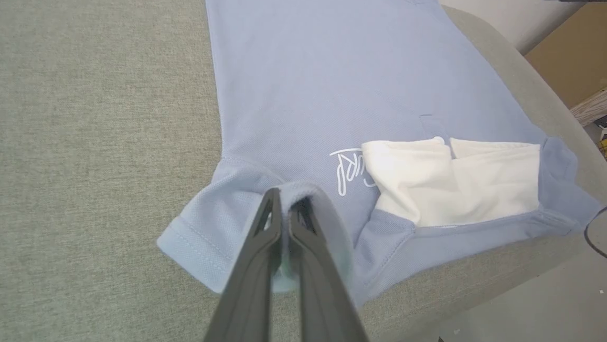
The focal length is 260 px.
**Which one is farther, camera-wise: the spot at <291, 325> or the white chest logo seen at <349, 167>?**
The white chest logo seen at <349, 167>

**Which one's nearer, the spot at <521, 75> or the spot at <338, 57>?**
The spot at <338, 57>

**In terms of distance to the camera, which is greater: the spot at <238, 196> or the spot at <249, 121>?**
The spot at <249, 121>

